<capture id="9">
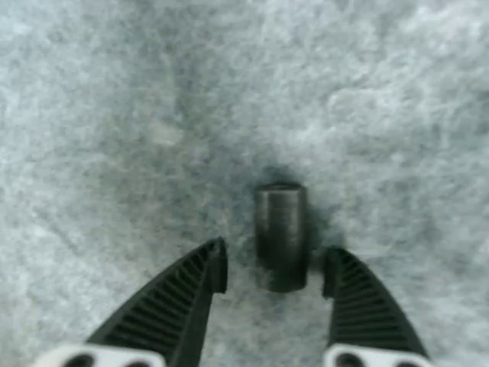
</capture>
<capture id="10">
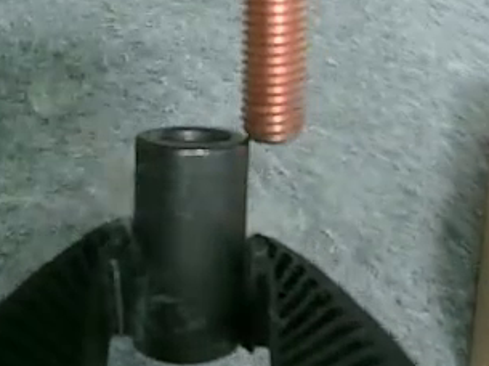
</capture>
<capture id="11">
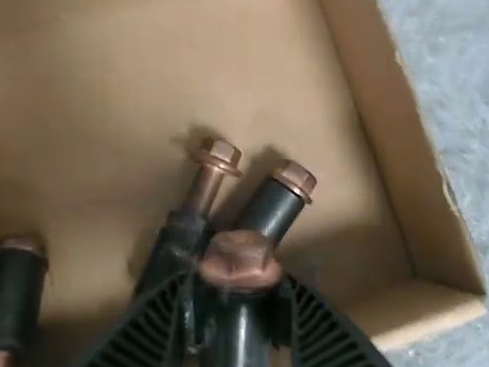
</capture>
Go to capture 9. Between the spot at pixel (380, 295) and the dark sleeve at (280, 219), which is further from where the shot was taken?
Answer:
the dark sleeve at (280, 219)
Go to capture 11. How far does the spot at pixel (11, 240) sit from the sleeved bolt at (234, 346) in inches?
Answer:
4.1 inches
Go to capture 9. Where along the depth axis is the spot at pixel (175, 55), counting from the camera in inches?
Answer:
5.0 inches
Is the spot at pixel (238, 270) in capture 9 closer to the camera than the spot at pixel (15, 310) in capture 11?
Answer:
yes
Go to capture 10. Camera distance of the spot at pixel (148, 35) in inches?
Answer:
14.1 inches
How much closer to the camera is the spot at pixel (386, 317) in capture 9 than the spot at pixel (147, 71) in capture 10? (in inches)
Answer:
9.9 inches
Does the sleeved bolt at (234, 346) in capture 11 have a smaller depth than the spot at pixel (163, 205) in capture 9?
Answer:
yes
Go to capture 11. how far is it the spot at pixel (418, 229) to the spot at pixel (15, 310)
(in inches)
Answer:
5.6 inches
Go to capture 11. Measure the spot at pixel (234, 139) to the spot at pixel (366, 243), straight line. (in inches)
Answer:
2.7 inches
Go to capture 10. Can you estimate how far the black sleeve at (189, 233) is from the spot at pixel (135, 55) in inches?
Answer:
9.7 inches
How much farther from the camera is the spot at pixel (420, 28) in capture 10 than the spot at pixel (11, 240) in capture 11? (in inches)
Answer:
9.5 inches
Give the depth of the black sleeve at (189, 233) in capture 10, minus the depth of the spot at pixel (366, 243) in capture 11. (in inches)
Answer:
-3.0 inches
